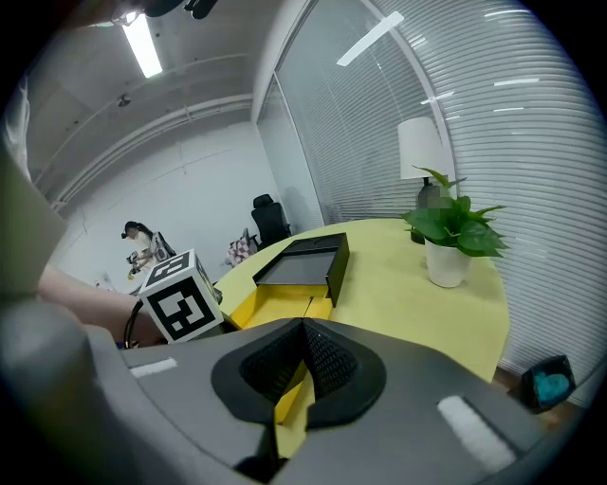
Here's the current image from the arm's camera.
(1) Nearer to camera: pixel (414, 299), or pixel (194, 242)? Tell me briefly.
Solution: Pixel (414, 299).
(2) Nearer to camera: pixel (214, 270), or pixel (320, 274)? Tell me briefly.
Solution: Pixel (320, 274).
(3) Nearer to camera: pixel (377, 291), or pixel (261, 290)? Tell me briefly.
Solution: Pixel (377, 291).
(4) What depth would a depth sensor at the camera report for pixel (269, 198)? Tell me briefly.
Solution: About 2.208 m.
